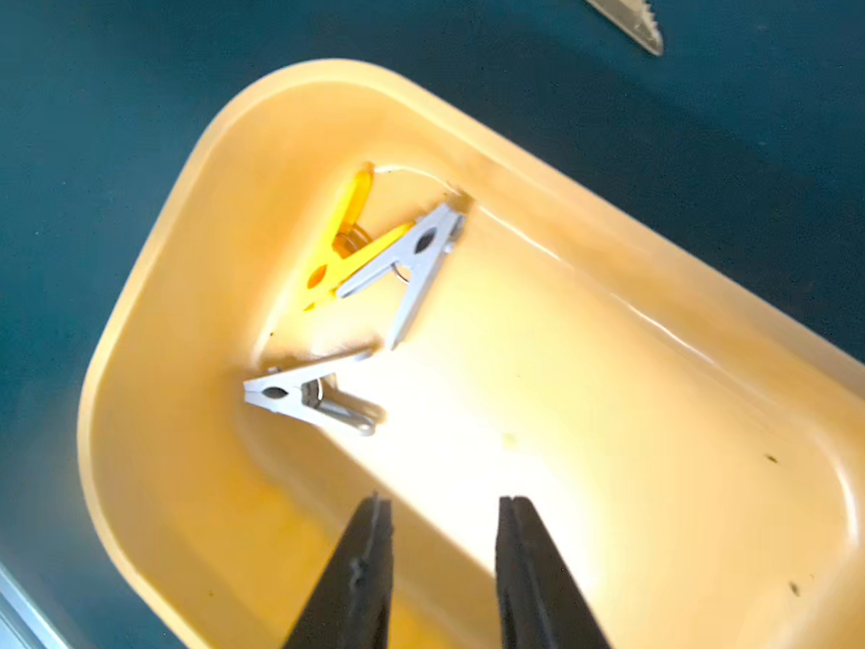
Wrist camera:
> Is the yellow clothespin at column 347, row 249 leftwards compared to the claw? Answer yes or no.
yes
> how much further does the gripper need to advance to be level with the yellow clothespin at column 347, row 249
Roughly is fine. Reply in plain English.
The axial distance from the jaws to the yellow clothespin at column 347, row 249 is 11 cm.
